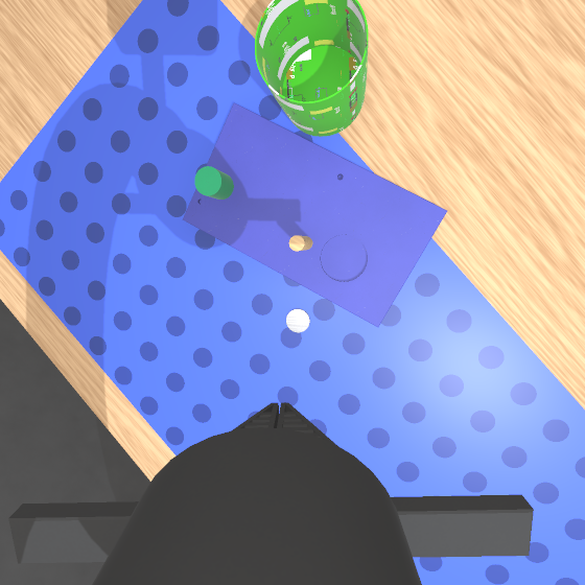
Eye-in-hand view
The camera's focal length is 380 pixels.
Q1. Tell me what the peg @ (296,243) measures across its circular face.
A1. 1.2cm

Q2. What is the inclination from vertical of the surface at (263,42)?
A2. 0°

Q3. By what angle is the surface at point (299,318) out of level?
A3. 0°

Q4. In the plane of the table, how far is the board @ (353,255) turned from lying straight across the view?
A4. 28°

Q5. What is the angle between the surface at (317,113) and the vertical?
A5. 0°

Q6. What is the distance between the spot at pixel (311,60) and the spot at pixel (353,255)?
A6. 16.6cm

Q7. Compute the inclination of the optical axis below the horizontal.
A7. 77°

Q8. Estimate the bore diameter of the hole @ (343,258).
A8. 4.1cm

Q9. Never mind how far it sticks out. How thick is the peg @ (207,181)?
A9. 2.4cm

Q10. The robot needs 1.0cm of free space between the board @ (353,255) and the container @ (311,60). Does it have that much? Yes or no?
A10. no

